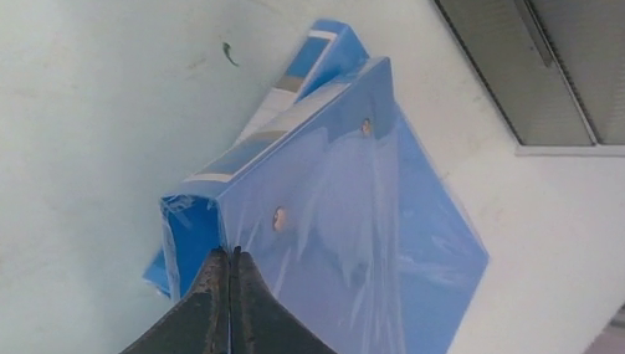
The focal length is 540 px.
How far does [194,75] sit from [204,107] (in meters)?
0.015

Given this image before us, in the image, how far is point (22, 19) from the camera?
187 millimetres

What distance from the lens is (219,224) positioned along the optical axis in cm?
14.3

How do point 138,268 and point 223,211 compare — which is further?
point 138,268

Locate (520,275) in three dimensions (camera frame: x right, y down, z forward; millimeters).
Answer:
(162, 79, 448)

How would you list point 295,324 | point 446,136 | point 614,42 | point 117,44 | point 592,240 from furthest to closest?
point 592,240, point 446,136, point 614,42, point 117,44, point 295,324

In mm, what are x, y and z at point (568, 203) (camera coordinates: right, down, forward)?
(219, 24, 498)

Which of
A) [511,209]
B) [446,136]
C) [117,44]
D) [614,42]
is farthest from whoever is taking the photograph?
[511,209]

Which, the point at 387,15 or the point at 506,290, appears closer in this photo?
the point at 387,15

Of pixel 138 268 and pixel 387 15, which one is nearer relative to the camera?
pixel 138 268

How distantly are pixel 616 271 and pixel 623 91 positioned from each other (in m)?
0.309

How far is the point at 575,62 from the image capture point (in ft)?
1.100

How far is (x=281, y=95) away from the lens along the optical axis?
26.6 centimetres

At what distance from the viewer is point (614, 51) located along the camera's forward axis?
1.041ft

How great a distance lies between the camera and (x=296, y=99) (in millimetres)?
261

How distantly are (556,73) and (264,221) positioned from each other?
25.2 centimetres

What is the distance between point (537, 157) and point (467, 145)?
9.9 centimetres

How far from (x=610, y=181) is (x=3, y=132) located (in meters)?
0.540

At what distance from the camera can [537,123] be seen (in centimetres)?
39.6

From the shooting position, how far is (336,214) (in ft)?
0.771

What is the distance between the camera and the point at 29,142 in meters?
0.190

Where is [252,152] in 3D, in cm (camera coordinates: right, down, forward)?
(-2.0, -0.8, 17.4)

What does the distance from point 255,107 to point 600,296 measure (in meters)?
0.448
